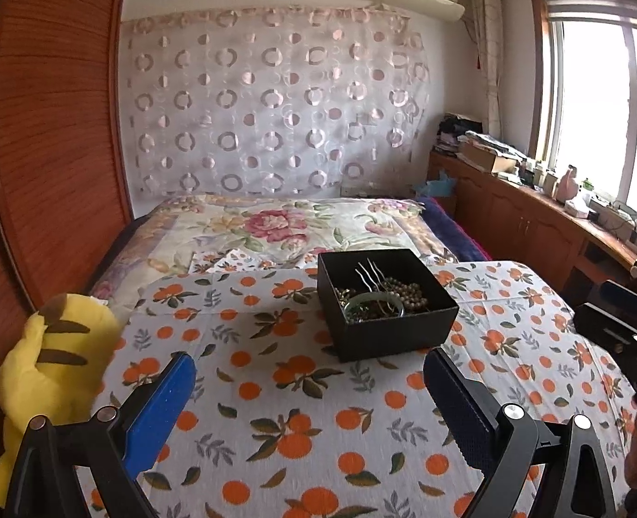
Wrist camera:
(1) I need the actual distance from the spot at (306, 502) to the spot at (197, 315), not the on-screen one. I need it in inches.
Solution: about 9.7 in
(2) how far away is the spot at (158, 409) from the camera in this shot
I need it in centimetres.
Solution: about 7.1 cm
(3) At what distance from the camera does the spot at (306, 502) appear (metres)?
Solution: about 0.152 m
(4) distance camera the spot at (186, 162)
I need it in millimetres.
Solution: about 1896 mm
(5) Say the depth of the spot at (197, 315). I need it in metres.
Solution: about 0.323 m
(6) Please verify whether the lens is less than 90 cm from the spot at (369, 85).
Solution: no
